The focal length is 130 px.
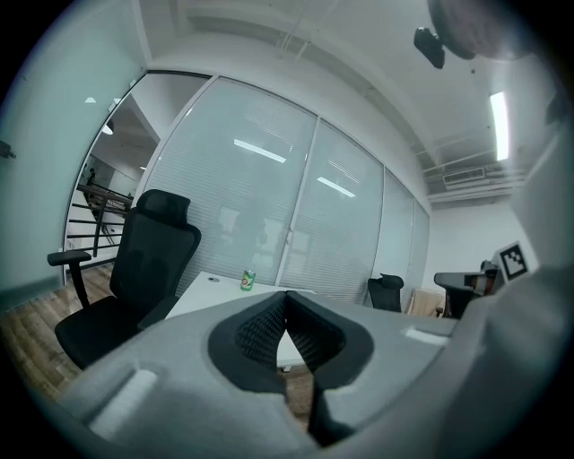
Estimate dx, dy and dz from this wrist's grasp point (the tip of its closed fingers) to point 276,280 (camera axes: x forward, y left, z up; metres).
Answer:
(0.826, 0.081, -0.327)

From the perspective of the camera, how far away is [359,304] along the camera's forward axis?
127.9 centimetres

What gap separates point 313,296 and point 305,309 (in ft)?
0.051

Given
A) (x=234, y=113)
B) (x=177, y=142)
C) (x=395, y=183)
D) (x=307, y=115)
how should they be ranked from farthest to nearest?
(x=395, y=183), (x=307, y=115), (x=234, y=113), (x=177, y=142)

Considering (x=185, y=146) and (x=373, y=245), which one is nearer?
(x=185, y=146)

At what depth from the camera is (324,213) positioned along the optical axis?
1.114m

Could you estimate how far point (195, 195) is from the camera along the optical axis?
2.536 ft

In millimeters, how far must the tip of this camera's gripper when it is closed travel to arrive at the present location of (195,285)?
631

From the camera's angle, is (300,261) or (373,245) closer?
(300,261)

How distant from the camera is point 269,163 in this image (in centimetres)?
95.7

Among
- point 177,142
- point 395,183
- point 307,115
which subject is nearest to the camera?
point 177,142

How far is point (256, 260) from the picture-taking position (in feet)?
2.981

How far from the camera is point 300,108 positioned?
1086 mm

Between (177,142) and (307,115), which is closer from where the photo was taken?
(177,142)

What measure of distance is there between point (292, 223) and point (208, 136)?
90.6cm

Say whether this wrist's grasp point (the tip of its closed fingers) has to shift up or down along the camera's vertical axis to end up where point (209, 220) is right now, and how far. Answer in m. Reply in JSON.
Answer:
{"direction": "up", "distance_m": 0.096}

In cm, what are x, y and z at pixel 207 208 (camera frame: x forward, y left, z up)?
(80.2, 51.4, 12.5)

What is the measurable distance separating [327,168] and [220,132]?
0.945m

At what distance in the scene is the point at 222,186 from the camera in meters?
0.837

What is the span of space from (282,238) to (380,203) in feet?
4.343

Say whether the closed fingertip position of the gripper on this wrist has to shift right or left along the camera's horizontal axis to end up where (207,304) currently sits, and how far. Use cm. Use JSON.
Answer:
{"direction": "left", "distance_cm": 30.2}

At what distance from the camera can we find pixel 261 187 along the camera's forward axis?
36.68 inches

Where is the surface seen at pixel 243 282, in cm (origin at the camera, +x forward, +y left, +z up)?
(67.0, 23.0, -29.4)

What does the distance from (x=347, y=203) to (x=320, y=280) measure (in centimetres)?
75.8

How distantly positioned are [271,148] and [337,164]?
2.161 ft

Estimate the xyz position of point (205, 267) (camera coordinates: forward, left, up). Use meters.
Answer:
(0.786, 0.526, -0.261)

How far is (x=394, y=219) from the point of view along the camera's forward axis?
157.6 centimetres
